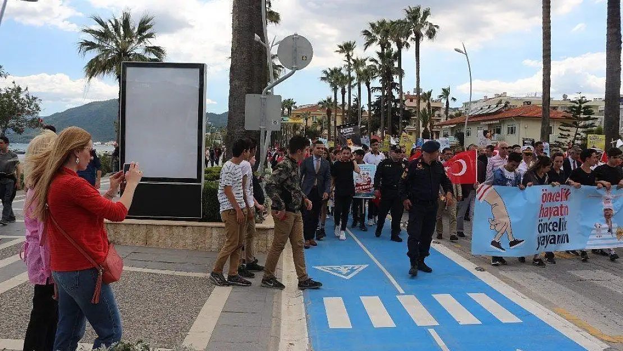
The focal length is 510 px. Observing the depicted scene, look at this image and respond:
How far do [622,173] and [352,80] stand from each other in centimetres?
6762

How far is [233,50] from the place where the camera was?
33.8 ft

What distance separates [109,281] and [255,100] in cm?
566

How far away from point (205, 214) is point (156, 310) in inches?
147

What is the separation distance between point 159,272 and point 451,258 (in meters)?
4.70

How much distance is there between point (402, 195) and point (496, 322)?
8.58ft

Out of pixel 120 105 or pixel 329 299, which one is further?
pixel 120 105

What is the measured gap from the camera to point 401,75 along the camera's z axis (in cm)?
4797

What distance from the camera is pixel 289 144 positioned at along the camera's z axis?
624 centimetres

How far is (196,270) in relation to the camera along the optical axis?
7.08 meters

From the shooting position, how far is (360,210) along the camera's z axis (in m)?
12.2

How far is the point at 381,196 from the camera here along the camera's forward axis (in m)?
10.5

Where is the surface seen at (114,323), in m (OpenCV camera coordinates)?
(-1.17, 0.88, 3.03)

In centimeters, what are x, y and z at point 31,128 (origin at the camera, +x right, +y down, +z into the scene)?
(-1804, -303, 3281)

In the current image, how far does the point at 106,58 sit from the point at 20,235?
19445 mm

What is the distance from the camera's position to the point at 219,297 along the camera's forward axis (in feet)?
19.2

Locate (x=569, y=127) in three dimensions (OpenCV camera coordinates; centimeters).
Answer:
(2936, -550, 5806)

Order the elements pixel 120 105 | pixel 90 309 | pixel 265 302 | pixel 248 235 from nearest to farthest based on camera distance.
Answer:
1. pixel 90 309
2. pixel 265 302
3. pixel 248 235
4. pixel 120 105

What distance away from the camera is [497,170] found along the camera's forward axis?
8398 millimetres

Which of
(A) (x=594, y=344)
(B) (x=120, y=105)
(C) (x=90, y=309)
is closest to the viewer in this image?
(C) (x=90, y=309)

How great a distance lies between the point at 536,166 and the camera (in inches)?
321

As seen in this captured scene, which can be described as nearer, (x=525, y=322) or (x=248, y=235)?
(x=525, y=322)
